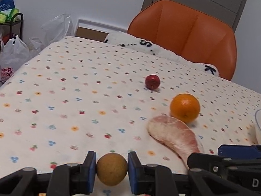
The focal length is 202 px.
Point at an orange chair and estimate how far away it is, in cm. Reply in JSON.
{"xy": [186, 36], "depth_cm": 80.2}
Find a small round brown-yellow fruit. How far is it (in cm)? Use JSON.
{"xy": [111, 169], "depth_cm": 13.6}
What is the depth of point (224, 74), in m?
0.691
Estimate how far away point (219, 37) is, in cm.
72.1
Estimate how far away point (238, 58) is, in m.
1.442
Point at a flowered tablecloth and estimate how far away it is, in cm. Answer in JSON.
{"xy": [62, 104], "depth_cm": 24.9}
